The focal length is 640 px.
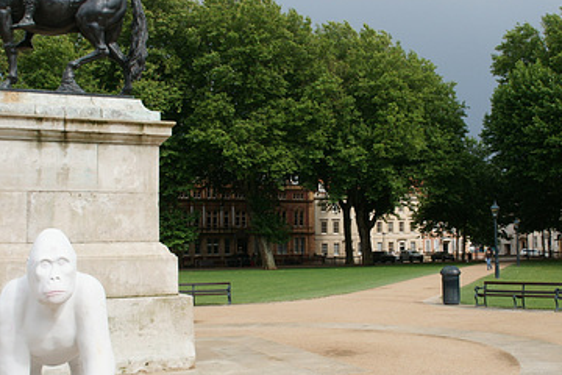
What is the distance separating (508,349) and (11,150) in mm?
8196

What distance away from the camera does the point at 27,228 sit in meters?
8.69

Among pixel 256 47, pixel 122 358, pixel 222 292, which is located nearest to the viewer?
pixel 122 358

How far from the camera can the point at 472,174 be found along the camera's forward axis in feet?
167

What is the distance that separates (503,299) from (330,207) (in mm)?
35922

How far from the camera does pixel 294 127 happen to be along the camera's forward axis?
4398 centimetres

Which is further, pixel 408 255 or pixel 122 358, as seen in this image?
pixel 408 255

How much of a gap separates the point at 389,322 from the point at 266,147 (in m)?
28.0

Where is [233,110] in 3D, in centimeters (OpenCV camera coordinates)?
(-302, -497, 4142)

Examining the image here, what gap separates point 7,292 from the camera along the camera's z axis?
5052 mm

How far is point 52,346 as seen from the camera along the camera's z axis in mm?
4960

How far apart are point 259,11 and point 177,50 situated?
6206mm

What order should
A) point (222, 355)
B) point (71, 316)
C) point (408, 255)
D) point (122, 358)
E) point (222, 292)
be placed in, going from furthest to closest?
point (408, 255)
point (222, 292)
point (222, 355)
point (122, 358)
point (71, 316)

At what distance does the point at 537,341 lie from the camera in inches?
439

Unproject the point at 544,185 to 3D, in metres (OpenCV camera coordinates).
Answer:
(19.60, -0.18, 46.45)

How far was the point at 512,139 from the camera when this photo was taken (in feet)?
147

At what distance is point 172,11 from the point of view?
42.9 meters

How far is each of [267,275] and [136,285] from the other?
32920 millimetres

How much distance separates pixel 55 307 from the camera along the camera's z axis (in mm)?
4883

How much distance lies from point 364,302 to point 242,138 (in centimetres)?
2131

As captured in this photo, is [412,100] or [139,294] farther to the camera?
[412,100]

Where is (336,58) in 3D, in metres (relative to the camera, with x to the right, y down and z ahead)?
(4.41, -10.16, 50.27)
